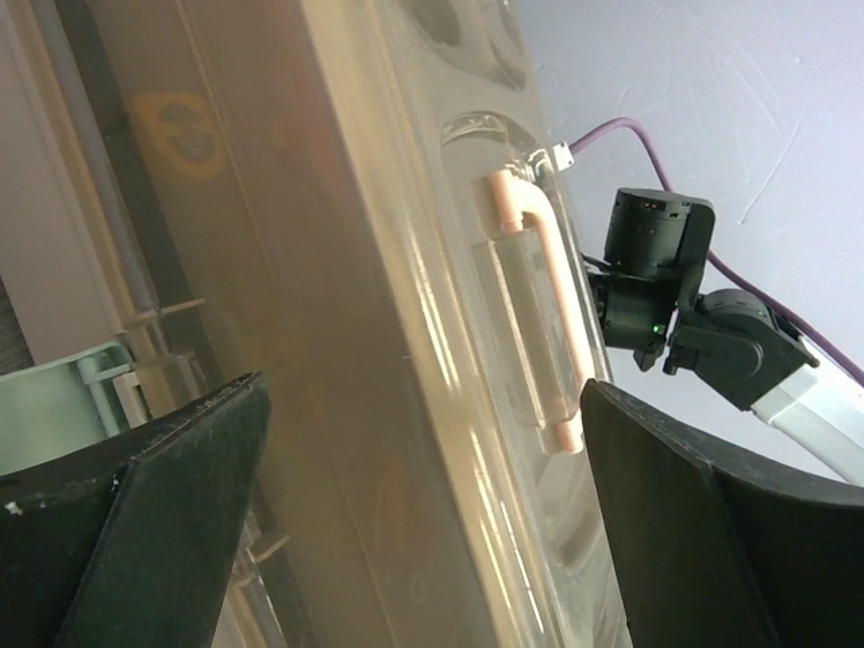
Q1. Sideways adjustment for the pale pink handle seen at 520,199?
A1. 0.039 metres to the right or so.

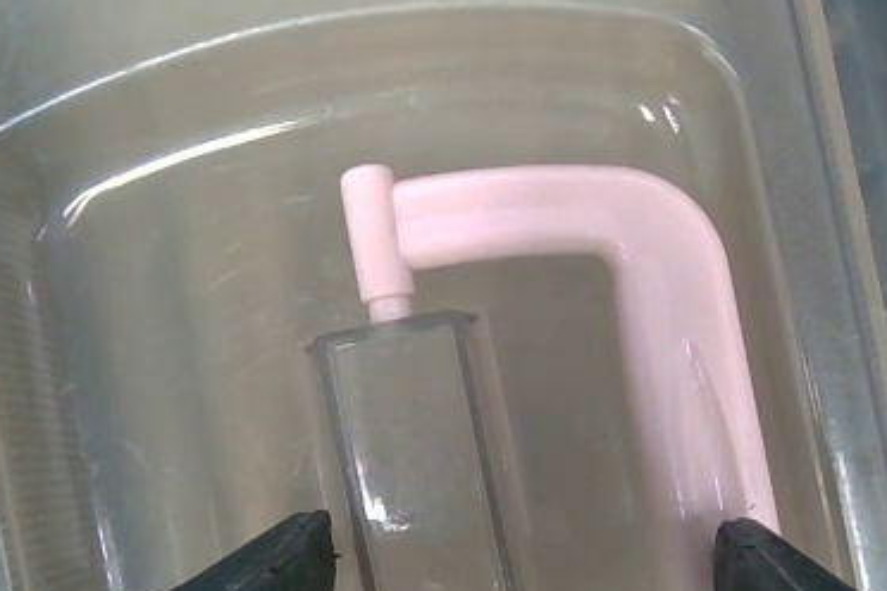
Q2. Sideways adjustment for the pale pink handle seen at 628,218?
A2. 0.016 metres to the right or so.

